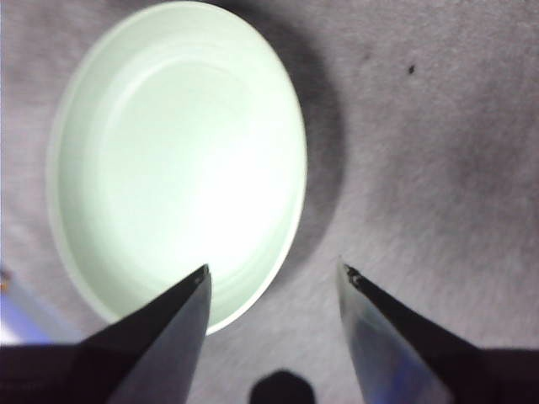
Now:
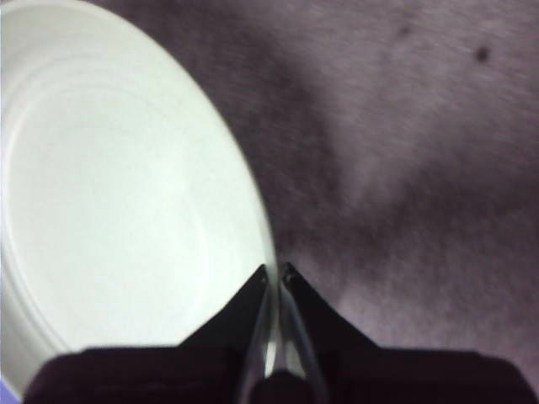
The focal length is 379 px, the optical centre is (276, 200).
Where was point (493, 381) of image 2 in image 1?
on the gripper
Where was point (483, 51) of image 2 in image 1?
[412, 67]
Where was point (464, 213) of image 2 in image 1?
[405, 164]
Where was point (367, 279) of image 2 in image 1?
[348, 214]
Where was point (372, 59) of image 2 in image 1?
[348, 74]
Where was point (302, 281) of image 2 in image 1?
on the gripper
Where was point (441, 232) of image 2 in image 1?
[392, 178]
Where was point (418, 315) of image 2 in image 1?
[380, 233]
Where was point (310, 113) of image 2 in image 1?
[310, 109]
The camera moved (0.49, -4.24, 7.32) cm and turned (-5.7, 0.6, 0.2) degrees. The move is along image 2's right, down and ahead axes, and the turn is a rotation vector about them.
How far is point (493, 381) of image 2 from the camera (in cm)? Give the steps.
Same point in image 1: it moves with the camera, so can't triangulate
Depth by eye ≈ 5.3 cm
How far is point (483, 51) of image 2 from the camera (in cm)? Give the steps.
Same point in image 1: (412, 67)
Lens distortion: small
Corrected for the turn = (412, 67) rotated by (5.7, -0.6, -0.2) degrees = (413, 23)
Shift in x = 413 - 483 = -70 px
Pixels from centre = 413 - 276 = 137 px
Depth = (focal length × move right - pixels from centre × move ahead) / shift = (379 × 0.49 - 137 × 7.32) / (-70) = (185.71 - 1002.84) / (-70) = -817.13 / (-70) = 11.7 cm
